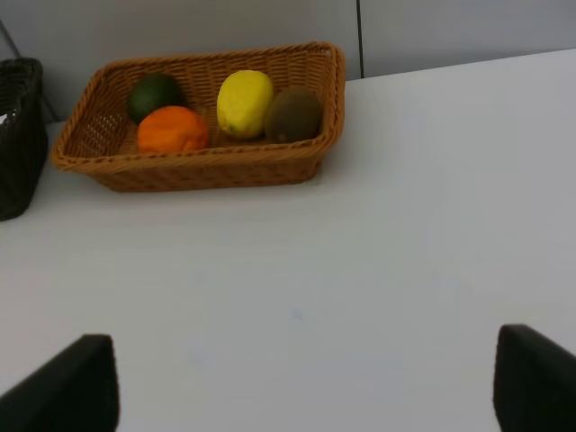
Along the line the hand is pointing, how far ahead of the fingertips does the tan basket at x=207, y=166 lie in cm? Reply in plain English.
Along the gripper's pointing direction, the tan basket at x=207, y=166 lies ahead of the fingertips by 38.1 centimeters.
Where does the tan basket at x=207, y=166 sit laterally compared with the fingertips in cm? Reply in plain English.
Taken left-right from the claw, the tan basket at x=207, y=166 is located 6.6 centimeters left.
